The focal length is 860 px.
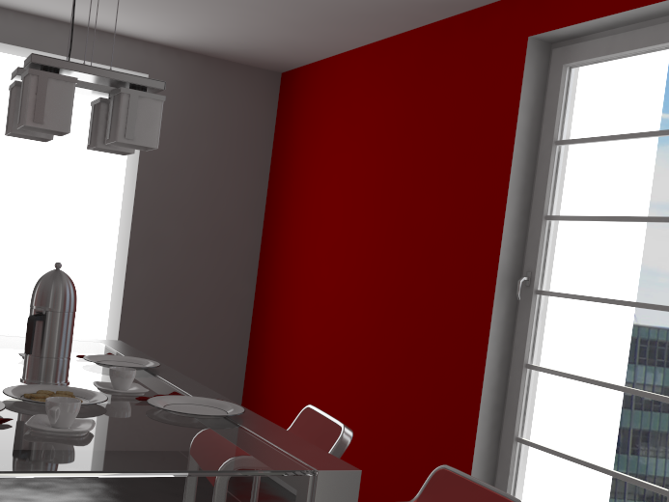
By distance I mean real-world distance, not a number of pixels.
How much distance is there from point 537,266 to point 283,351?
85.4 inches

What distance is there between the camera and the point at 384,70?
4.63 meters

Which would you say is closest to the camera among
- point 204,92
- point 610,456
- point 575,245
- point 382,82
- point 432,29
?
point 610,456

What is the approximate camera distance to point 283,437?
171 centimetres

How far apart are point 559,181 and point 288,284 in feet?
7.37

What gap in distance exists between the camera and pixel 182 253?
5554 mm

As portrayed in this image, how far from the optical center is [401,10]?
13.6 ft

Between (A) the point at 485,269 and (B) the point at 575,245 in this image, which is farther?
(A) the point at 485,269

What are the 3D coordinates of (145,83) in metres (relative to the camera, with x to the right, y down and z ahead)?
(-0.43, -0.38, 1.96)

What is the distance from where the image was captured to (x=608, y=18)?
3280 millimetres

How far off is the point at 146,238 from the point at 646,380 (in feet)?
11.0

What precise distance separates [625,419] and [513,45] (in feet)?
5.35

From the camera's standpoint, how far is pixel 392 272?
14.2 feet

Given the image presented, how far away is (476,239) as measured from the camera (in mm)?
3769

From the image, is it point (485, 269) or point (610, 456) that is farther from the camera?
point (485, 269)

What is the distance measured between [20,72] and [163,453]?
105 centimetres

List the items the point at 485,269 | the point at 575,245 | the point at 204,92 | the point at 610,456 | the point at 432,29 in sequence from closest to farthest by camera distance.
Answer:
the point at 610,456 → the point at 575,245 → the point at 485,269 → the point at 432,29 → the point at 204,92

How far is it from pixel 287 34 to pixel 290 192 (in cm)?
107

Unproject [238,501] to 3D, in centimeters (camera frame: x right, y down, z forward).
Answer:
(-53, 138, 465)

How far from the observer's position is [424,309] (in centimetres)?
405

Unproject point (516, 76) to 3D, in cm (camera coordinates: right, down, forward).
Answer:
(77, -73, 367)

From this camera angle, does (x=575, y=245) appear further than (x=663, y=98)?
Yes

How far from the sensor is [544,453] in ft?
11.2
